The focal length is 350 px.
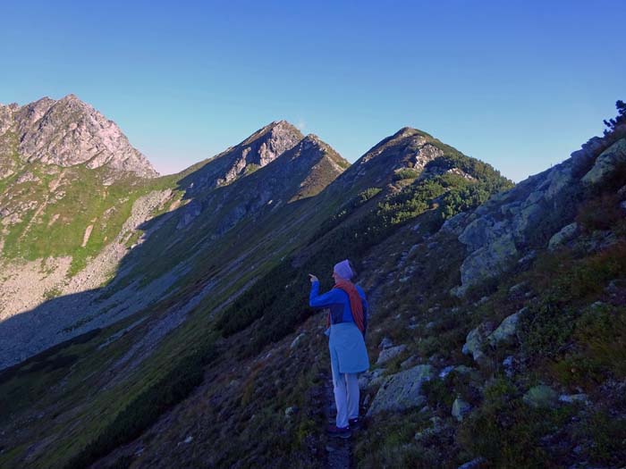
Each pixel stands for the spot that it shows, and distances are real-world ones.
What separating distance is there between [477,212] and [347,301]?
15247mm

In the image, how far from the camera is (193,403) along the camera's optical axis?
732 inches

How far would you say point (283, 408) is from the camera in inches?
431

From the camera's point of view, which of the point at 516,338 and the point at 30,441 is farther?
the point at 30,441

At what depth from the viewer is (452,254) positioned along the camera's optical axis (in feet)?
56.7

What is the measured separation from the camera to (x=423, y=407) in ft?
23.5

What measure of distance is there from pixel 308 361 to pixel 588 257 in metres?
9.89

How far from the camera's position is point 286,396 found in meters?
11.7

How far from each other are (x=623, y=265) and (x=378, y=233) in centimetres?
2303

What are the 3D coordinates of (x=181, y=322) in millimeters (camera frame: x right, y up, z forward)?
(-18833, -12513, 49531)

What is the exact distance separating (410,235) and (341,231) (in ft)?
42.0

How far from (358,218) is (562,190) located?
28.0 metres

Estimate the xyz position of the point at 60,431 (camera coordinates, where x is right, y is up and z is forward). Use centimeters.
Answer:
(-2399, -1868, 3294)

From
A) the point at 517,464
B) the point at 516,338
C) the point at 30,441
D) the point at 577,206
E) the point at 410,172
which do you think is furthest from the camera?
the point at 410,172

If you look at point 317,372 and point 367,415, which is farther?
point 317,372

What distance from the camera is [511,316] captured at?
307 inches

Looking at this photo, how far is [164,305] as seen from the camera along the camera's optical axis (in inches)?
2581

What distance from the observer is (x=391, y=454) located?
6.03 meters

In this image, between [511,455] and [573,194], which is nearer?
[511,455]

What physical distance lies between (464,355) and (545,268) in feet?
11.6

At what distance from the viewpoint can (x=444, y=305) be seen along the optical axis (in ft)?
39.9

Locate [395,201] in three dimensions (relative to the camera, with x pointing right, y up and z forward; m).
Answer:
(8.93, 3.57, 37.47)

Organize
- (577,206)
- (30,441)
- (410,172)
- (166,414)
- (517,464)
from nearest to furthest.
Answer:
(517,464) → (577,206) → (166,414) → (30,441) → (410,172)
